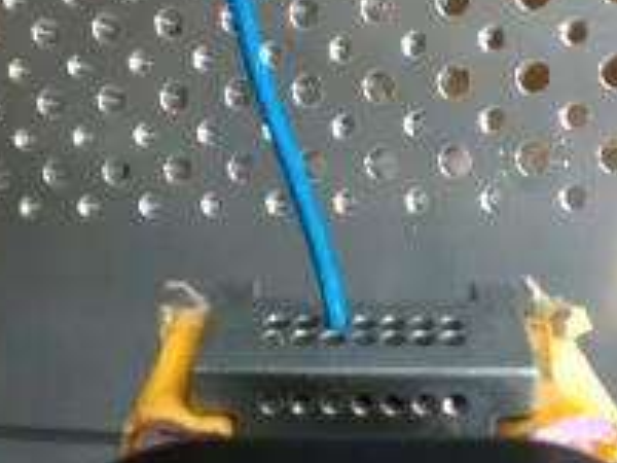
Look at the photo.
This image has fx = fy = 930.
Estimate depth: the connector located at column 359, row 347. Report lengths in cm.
about 11.5 centimeters
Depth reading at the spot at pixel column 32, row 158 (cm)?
about 29.9 centimeters
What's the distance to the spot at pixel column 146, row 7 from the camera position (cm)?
about 28.8 centimeters
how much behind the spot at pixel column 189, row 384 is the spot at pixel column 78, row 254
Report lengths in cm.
about 17.6 centimeters
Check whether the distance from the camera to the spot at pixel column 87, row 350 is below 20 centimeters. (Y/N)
N
